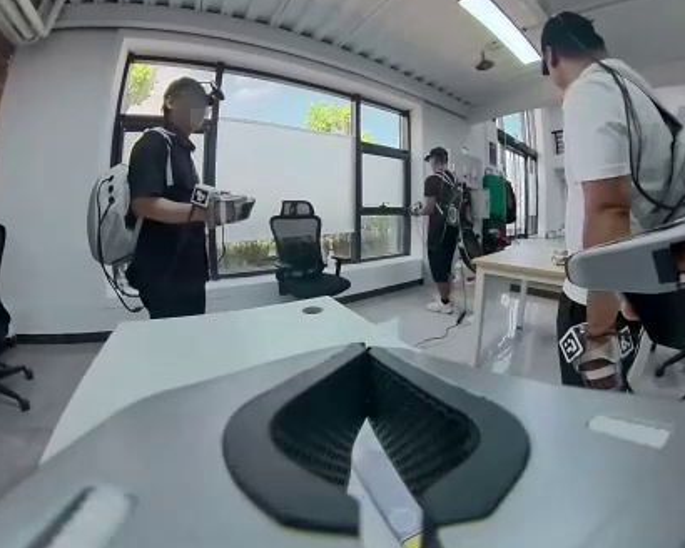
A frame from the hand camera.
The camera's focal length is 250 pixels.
Depth of the spot at pixel (192, 72) from the viewer?
A: 1.11 m B: 1.79 m
B
Who's closer to the camera, the spot at pixel (557, 254) or the spot at pixel (197, 74)?
A: the spot at pixel (557, 254) B: the spot at pixel (197, 74)
A
What's nearer the camera in this picture, the spot at pixel (346, 92) or the spot at pixel (144, 162)?
A: the spot at pixel (346, 92) B: the spot at pixel (144, 162)
B
What's the depth to the spot at pixel (510, 99)?
A: 2.72 m B: 1.29 m
A
Guess how far the spot at pixel (147, 109) is from the lens.
A: 0.55 m B: 0.31 m C: 0.97 m D: 1.70 m
D
If you stretched a string from the spot at pixel (510, 99) straight to the spot at pixel (197, 74), how long would it be?
A: 6.13 m B: 4.19 m
B
